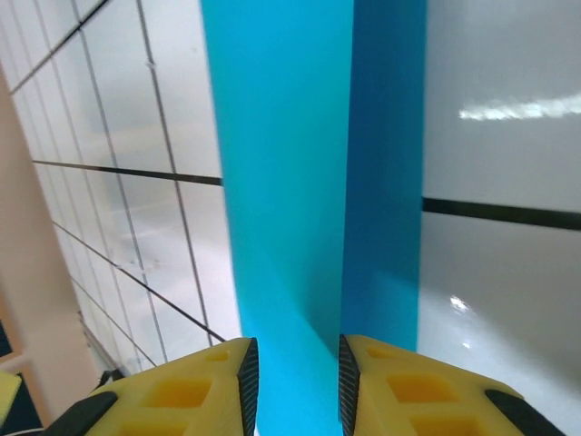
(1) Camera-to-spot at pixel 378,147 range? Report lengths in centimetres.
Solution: 9.9cm
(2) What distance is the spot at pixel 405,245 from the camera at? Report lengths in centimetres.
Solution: 10.3cm
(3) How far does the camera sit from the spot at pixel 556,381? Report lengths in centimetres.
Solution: 8.4cm
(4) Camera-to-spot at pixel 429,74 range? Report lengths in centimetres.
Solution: 8.5cm
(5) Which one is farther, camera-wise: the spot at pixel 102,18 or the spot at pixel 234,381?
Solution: the spot at pixel 102,18
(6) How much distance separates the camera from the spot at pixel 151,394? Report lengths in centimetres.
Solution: 6.4cm
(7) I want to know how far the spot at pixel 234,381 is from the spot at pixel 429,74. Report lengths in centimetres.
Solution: 8.0cm
